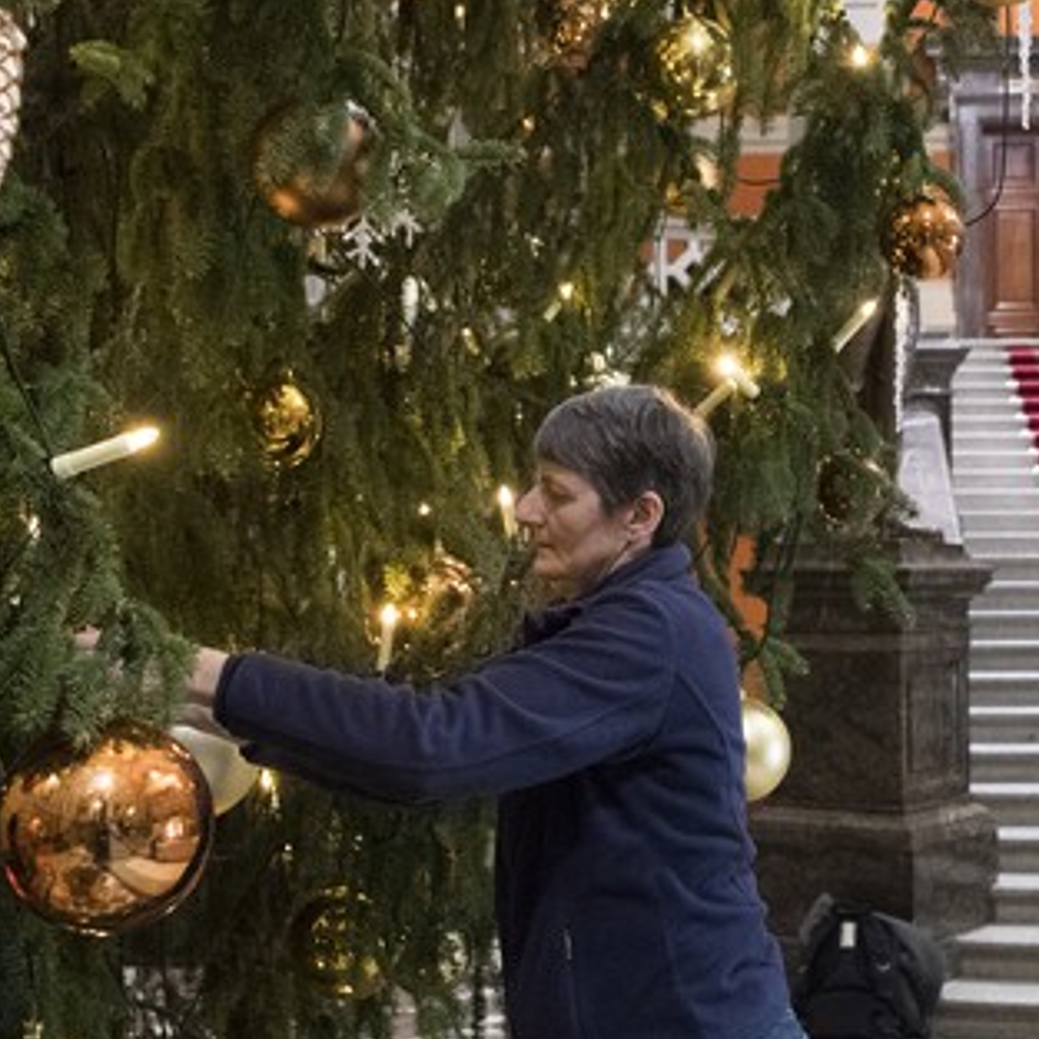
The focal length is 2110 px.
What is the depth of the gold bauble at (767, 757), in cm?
352.3
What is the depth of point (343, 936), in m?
2.799
